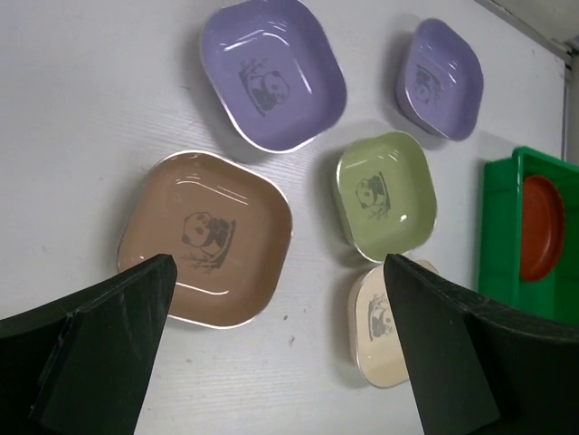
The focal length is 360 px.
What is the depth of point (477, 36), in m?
0.549
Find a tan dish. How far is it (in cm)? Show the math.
Location: (205, 212)
Opposite edges: (176, 317), (239, 166)
Span in pixels = √((239 − 176)² + (317 − 166)²) = 164 px
Physical span ≈ 14.5 cm
Distance from the camera = focal length × physical span / span in pixels = 360 × 14.5 / 164 = 31.8 cm
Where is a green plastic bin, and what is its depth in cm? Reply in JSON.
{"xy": [552, 298], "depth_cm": 63.7}
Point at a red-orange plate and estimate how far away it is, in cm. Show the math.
Location: (544, 208)
Opposite edges: (541, 278), (544, 177)
Span in pixels = √((544 − 541)² + (278 − 177)²) = 101 px
Physical span ≈ 16.9 cm
Distance from the camera = focal length × physical span / span in pixels = 360 × 16.9 / 101 = 60.2 cm
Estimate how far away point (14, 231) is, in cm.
26.9
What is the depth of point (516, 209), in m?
0.490
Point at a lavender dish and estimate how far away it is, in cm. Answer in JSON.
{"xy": [270, 63], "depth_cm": 37.2}
